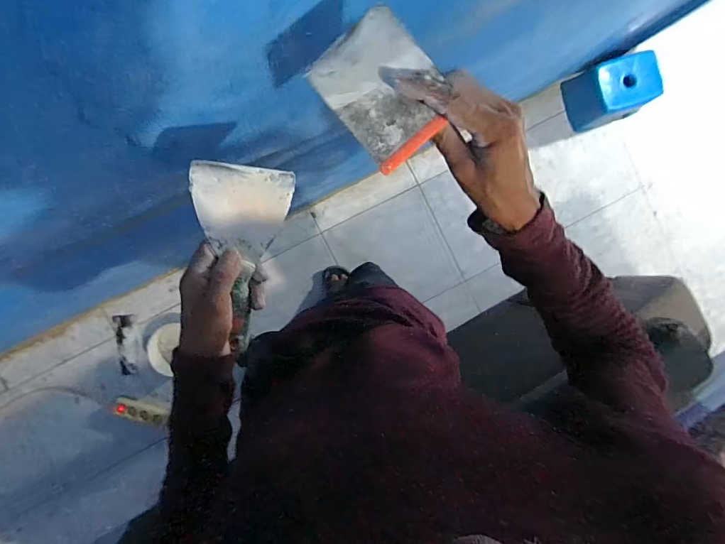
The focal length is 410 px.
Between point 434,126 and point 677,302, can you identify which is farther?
point 677,302

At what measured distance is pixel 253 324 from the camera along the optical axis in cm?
143.0

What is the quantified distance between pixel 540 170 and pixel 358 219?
0.740m

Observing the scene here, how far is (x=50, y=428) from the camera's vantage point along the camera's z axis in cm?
149.6

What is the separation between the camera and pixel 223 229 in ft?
1.331

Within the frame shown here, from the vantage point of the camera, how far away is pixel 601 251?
1674 millimetres

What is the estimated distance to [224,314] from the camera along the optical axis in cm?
40.0

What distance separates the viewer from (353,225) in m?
1.509

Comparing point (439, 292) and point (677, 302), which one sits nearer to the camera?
point (677, 302)

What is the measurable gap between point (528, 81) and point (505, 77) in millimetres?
124

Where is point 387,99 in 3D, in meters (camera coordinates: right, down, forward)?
(0.019, -0.135, 0.319)

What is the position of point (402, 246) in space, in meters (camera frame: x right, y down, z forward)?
(0.152, -0.100, 1.577)

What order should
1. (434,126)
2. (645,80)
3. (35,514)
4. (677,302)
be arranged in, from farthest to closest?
1. (35,514)
2. (645,80)
3. (677,302)
4. (434,126)

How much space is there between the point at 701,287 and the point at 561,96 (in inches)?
42.47

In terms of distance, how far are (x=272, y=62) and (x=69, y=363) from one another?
60.00 inches

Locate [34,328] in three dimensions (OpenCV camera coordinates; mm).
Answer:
(-1335, 230, 1664)

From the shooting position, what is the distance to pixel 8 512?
1513mm

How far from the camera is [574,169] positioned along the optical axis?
157.7 centimetres

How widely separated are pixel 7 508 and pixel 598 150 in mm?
2573

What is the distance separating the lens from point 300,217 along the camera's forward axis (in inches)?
56.90

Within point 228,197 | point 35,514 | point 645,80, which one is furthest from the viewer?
point 35,514

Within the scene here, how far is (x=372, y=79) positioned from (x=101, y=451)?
5.911 feet
